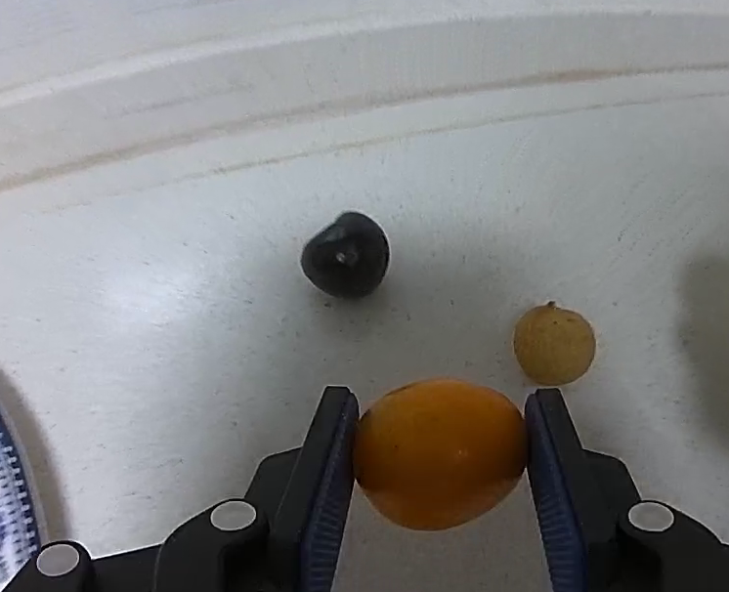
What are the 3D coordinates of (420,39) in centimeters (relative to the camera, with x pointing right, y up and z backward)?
(2.5, 12.2, -26.8)

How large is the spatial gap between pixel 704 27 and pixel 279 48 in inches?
10.17

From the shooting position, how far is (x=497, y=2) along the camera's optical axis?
27.0 centimetres

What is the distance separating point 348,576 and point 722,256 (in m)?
0.198

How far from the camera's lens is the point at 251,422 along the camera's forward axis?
0.185m

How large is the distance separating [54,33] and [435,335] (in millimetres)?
210

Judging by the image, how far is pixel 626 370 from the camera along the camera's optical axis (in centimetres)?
19.3

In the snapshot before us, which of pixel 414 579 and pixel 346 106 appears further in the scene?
pixel 346 106

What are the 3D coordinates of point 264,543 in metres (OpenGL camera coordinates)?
(-0.015, -0.035, -0.078)

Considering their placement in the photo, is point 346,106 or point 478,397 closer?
point 478,397

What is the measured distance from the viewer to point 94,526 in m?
0.161

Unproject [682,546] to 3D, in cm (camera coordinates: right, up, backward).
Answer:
(4.0, -3.4, -6.6)

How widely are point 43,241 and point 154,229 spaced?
54 millimetres

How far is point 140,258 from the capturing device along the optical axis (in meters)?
0.228

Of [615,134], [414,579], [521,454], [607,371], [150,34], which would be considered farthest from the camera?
[615,134]

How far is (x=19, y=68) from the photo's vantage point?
0.754 ft

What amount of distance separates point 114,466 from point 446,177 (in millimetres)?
176

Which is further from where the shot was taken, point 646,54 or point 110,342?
point 646,54

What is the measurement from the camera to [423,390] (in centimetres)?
11.3

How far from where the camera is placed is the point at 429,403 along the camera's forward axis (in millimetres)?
109

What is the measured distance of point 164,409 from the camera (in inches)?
7.36

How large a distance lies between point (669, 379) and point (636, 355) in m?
0.015

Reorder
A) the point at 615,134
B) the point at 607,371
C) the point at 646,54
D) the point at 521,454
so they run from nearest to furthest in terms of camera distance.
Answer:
the point at 521,454 → the point at 607,371 → the point at 615,134 → the point at 646,54
